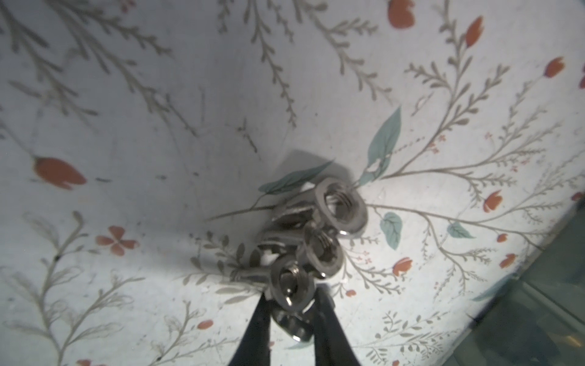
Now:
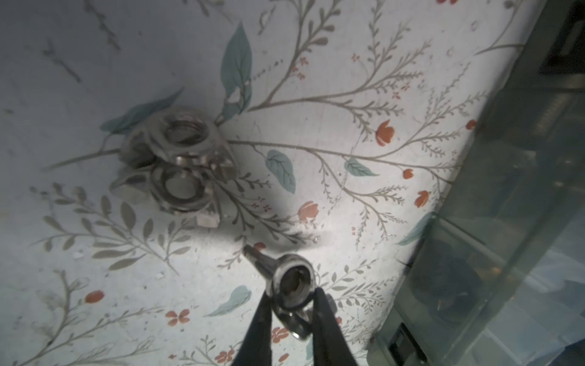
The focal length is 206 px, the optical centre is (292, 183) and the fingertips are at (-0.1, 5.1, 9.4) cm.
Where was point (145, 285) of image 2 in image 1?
[247, 318]
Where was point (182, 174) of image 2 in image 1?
[318, 236]
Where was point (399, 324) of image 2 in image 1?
out of view
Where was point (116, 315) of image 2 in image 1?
[216, 341]
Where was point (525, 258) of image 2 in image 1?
out of view
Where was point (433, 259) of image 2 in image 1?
[507, 320]
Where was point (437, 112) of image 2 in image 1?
[547, 184]
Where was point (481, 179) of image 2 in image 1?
[573, 247]
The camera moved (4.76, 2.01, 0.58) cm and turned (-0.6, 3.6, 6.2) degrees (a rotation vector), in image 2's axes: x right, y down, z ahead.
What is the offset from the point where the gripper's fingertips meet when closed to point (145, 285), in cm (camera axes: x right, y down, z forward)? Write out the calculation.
Same point in image 1: (247, 318)
Lens distortion: small
Without the rotation = (247, 318) rotated by (0.6, -3.6, -6.2) degrees = (249, 322)
Parallax in x = 249 − 145 = 104 px
Pixels from centre = 249 − 292 = -43 px
Depth = (focal length × move right − pixels from centre × move ahead) / parallax = (206 × 4.76 − (-43) × 0.58) / 104 = (980.56 − (-24.94)) / 104 = 1005.5 / 104 = 9.7 cm
Right of the camera ≈ -7.0 cm
Down from the camera ≈ 4.5 cm
Offset = (right, down, depth) − fingertips = (-7.0, 4.5, 9.7) − (-0.1, 5.1, 9.4) = (-6.9, -0.6, 0.3) cm
Would closing now pinch that exact spot? no
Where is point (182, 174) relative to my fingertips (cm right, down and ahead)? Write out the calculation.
Same point in image 1: (318, 236)
Lens distortion: small
Without the rotation = (318, 236) rotated by (0.6, -3.6, -6.2) degrees = (310, 231)
Parallax in x = 310 − 182 = 128 px
Pixels from centre = 310 − 292 = 18 px
Depth = (focal length × move right − pixels from centre × move ahead) / parallax = (206 × 4.76 − 18 × 0.58) / 128 = (980.56 − 10.44) / 128 = 970.12 / 128 = 7.6 cm
Right of the camera = (x − centre x) × depth / focal length = (182 − 292) × 7.6 / 206 = -4.1 cm
Down from the camera = (y − centre y) × depth / focal length = (174 − 183) × 7.6 / 206 = -0.3 cm
Offset = (right, down, depth) − fingertips = (-4.1, -0.3, 7.6) − (-0.1, 5.1, 9.4) = (-4.0, -5.4, -1.8) cm
Would closing now pinch that exact spot? no
